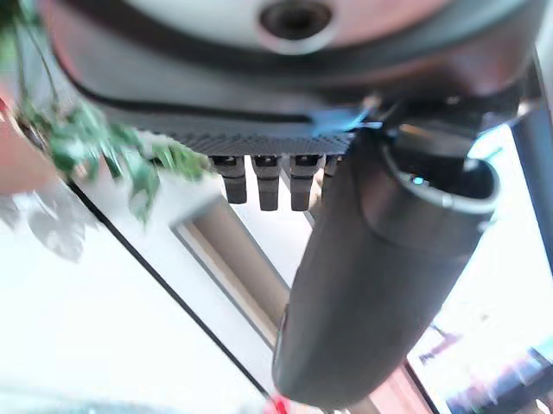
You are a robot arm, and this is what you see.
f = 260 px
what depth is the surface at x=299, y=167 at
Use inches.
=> approx. 5.2 in
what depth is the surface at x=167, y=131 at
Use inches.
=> approx. 2.6 in
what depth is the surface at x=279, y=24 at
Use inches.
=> approx. 1.7 in
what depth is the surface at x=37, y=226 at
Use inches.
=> approx. 33.6 in
